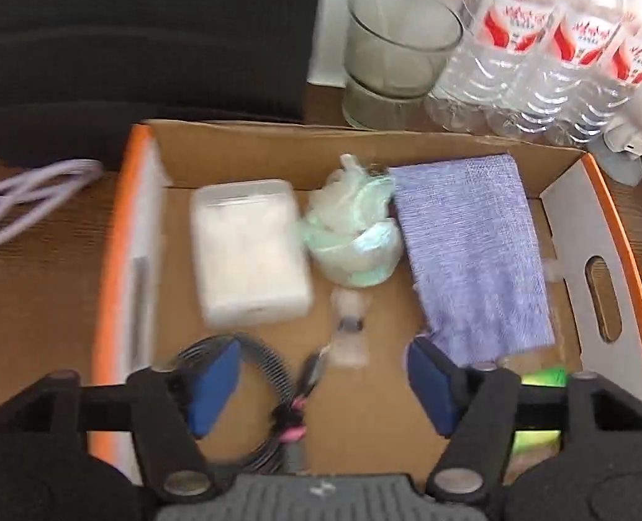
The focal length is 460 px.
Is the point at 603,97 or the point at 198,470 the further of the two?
the point at 603,97

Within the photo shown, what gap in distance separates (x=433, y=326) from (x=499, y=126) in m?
0.211

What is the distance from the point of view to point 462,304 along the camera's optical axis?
285mm

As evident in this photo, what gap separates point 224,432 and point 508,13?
0.333 meters

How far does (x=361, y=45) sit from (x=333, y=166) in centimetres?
8.9

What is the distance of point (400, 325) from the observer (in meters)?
0.304

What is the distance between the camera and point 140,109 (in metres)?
0.286

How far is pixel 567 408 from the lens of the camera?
7.9 cm

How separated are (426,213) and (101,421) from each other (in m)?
0.252

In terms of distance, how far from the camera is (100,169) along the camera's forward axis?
12.20 inches

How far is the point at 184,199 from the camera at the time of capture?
32.2cm

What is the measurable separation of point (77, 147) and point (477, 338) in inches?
12.43

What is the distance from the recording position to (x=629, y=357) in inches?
10.44

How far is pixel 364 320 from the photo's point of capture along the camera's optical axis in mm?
299

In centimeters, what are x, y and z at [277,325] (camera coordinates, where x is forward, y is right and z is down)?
(29.4, -2.7, 4.2)

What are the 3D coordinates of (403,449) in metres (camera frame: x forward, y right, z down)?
(0.272, 0.052, 0.119)

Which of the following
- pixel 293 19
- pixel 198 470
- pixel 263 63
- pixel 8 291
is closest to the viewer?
pixel 198 470

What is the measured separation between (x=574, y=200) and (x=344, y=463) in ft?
0.855

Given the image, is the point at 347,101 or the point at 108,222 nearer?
the point at 108,222

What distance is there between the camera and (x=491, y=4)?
0.272 meters

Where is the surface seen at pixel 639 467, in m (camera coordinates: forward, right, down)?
(0.054, 0.049, 0.033)

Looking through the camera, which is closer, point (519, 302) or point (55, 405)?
point (55, 405)

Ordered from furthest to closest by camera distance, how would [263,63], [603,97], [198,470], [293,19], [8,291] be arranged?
[603,97] > [8,291] > [263,63] > [293,19] > [198,470]
